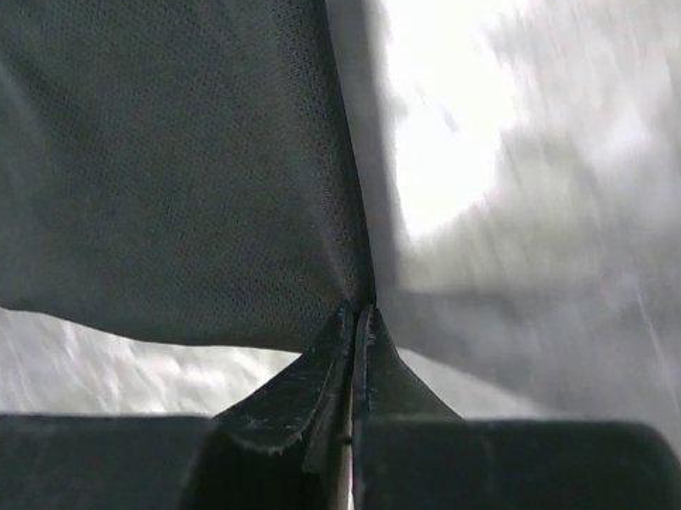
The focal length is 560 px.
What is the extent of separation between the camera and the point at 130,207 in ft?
0.588

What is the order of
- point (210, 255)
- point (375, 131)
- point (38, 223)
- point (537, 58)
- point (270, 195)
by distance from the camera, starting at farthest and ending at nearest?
point (38, 223) → point (210, 255) → point (270, 195) → point (375, 131) → point (537, 58)

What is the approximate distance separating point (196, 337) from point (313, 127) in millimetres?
96

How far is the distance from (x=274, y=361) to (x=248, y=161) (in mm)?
69

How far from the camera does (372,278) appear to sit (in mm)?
143

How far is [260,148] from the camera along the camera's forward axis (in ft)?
0.471

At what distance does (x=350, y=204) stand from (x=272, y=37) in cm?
4.2

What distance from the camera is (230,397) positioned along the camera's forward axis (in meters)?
0.206

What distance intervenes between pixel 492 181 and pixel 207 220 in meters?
0.085

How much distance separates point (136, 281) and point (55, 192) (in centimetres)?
4.0

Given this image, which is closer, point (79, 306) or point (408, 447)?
point (408, 447)

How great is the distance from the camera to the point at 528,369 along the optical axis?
0.131 metres

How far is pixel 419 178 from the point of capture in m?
0.125

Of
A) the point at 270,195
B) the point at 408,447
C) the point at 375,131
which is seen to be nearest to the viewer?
the point at 408,447

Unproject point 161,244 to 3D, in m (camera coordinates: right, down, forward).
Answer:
(-0.056, -0.003, 0.179)

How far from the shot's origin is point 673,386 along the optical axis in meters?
0.113

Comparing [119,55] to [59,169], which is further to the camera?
[59,169]

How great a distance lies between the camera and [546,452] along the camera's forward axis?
0.032 metres

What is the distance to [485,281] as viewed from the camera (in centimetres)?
12.7

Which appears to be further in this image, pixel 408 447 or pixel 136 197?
pixel 136 197

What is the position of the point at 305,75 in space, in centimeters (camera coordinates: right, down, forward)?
(-0.8, -4.0, 12.4)

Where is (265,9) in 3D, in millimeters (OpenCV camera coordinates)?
(-16, -54, 122)

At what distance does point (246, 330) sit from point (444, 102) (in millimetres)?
98
